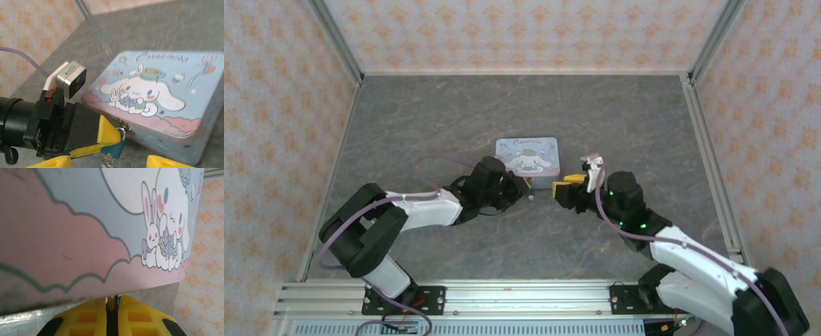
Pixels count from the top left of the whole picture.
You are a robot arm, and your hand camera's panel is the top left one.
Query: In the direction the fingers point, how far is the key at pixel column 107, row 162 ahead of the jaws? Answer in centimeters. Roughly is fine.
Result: approx. 12 centimeters
